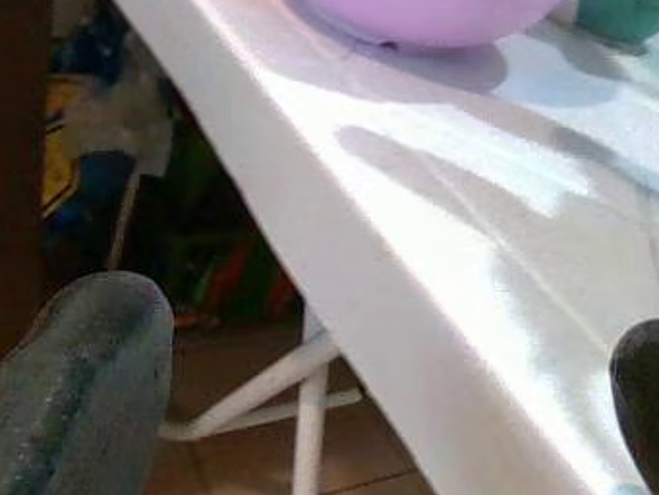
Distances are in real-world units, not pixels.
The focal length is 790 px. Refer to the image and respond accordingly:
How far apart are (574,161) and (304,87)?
9.7 centimetres

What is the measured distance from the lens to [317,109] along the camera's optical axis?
10.04 inches

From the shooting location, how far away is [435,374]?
0.19 m

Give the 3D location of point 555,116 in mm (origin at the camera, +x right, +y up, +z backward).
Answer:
(87, 50, -300)

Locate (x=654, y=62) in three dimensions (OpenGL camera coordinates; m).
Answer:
(0.166, 0.094, -0.397)

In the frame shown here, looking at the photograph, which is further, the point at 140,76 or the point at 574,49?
the point at 140,76

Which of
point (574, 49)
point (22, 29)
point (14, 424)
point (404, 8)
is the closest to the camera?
point (14, 424)

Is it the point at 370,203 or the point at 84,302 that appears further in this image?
the point at 370,203

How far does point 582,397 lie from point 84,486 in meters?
0.13

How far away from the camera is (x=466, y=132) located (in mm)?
268

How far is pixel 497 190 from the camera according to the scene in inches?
9.47

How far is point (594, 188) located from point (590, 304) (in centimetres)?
6.8

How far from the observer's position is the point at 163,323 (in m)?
0.10

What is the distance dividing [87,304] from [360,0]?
21.8 cm

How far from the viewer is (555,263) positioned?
8.47 inches

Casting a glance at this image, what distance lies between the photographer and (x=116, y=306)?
8.8cm

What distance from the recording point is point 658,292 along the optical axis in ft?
0.71

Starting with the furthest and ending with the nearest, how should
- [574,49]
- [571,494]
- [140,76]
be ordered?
[140,76]
[574,49]
[571,494]

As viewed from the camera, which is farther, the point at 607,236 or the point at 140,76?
the point at 140,76

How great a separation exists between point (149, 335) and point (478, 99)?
22.6 cm

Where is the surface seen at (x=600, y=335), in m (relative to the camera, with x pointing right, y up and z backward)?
(0.068, -0.022, -0.193)

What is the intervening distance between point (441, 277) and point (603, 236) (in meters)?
0.07

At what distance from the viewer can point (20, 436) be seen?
6.4 centimetres
